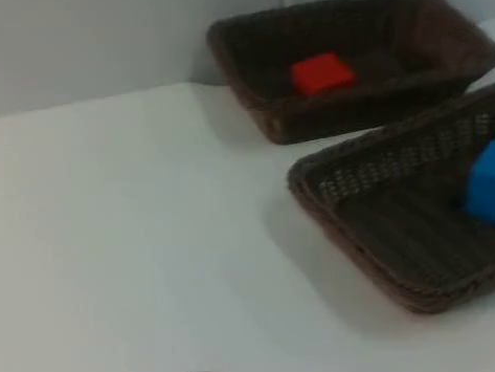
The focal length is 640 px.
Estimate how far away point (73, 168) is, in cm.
67.5
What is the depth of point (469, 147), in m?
0.647
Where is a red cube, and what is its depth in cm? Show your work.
Position in the image: (321, 71)
Edge pixels: (293, 81), (347, 66)
Apparent size = sqrt((347 - 293)^2 + (81 - 66)^2) = 56 px
True size: about 5.9 cm
Distance from the camera = focal length * true size / apparent size = 640 * 5.9 / 56 = 67.4 cm
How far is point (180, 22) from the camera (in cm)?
73.7
